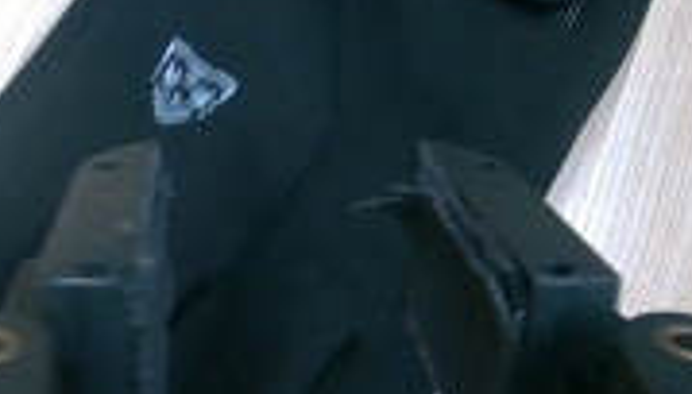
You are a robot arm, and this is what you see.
the black fabric at (284, 94) z distance from camera:
17 centimeters
the point at (597, 280) z distance from camera:
8 centimeters
the point at (230, 83) z distance from camera:
17 centimeters
the point at (655, 299) z distance from camera:
21 centimeters
the point at (670, 152) z distance from camera:
22 centimeters
the point at (407, 384) z distance from camera:
17 centimeters
